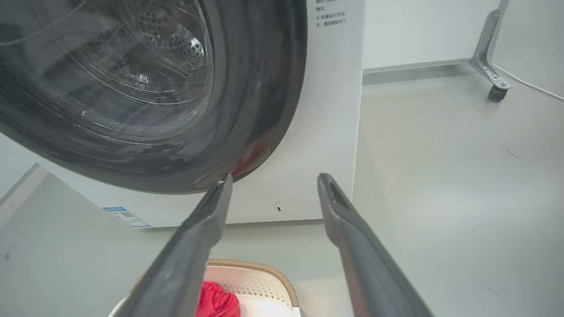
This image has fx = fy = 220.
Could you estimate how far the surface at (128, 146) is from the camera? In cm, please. 36
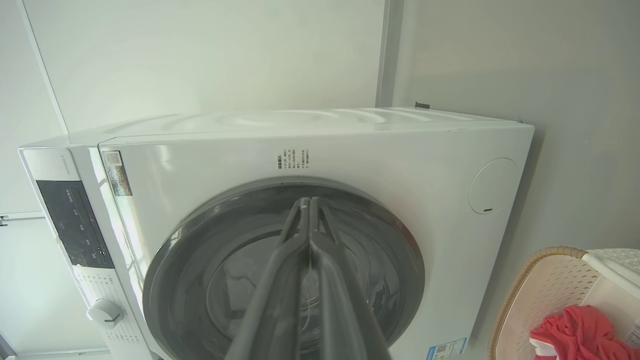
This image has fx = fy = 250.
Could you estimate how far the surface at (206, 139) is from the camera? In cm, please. 36
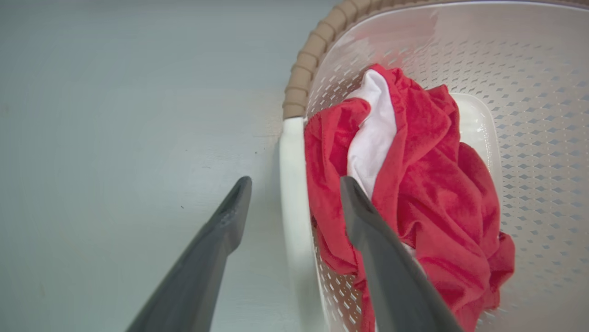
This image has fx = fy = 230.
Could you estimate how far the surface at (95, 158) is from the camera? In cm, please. 22
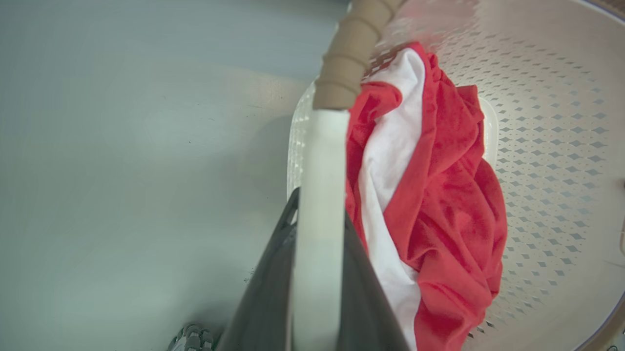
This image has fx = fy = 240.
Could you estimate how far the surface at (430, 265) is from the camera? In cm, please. 14
